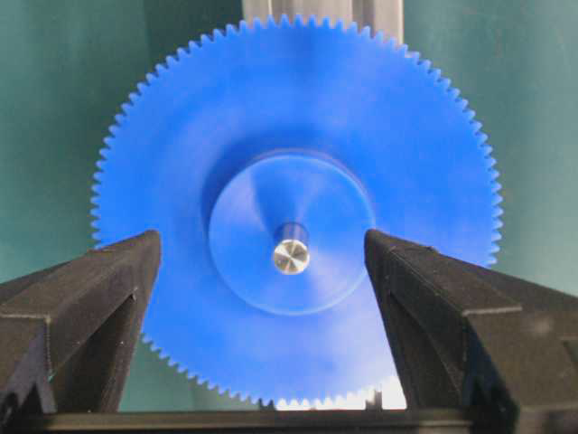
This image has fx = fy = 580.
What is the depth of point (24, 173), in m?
0.271
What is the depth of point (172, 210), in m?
0.220
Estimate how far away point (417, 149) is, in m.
0.209
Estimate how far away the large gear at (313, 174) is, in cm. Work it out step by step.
True size: about 15.1 cm
Edges: (161, 348), (417, 57)
Apparent size = sqrt((417 - 161)^2 + (348 - 57)^2) = 388 px
Depth = focal length * true size / apparent size = 580 * 15.1 / 388 = 22.6 cm
